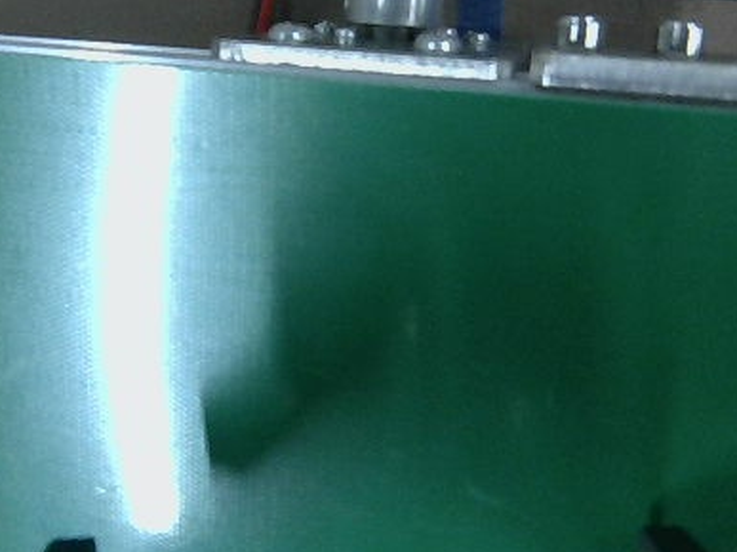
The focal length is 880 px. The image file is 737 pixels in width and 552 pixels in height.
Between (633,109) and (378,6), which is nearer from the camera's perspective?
(633,109)

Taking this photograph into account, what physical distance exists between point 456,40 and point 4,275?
0.302ft

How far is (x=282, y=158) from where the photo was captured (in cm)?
14.4

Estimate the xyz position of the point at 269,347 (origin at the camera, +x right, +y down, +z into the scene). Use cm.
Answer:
(-1.7, 1.2, 15.4)

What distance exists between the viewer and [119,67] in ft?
0.472

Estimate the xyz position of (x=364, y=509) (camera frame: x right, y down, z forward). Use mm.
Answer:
(-1, 41, 159)

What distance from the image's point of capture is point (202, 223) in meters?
0.150

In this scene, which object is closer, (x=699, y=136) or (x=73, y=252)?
(x=699, y=136)

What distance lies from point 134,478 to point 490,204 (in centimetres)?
8.5

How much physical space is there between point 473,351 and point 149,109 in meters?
0.067

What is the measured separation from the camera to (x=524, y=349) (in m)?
0.146

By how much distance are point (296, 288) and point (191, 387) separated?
0.093ft

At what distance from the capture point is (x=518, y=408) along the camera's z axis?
0.489 ft

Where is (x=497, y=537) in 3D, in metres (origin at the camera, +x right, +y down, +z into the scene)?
(0.022, 0.045, 0.156)

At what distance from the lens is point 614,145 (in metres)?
0.133

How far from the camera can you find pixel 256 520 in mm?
164

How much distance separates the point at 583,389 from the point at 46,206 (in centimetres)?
9.7

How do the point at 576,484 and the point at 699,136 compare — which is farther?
the point at 576,484

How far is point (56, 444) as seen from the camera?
0.168m

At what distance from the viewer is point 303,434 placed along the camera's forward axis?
0.158 metres

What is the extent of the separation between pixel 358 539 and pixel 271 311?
45mm
